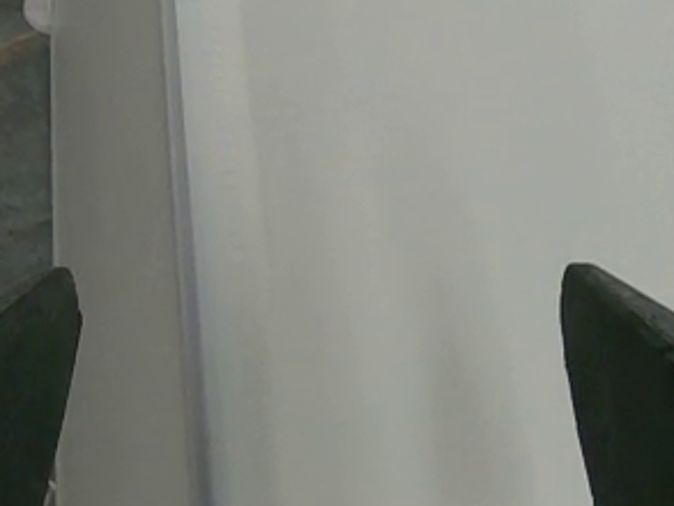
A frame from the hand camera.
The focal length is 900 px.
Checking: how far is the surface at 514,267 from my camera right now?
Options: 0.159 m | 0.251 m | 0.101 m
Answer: 0.251 m
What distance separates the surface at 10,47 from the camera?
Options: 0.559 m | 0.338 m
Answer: 0.559 m
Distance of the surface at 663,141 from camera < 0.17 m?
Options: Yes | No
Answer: No
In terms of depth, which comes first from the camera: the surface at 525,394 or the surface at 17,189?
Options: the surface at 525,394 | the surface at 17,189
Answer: the surface at 525,394
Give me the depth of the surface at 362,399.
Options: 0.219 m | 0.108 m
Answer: 0.219 m
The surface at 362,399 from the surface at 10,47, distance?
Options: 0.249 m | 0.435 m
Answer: 0.435 m
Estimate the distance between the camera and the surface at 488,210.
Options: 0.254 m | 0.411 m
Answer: 0.254 m
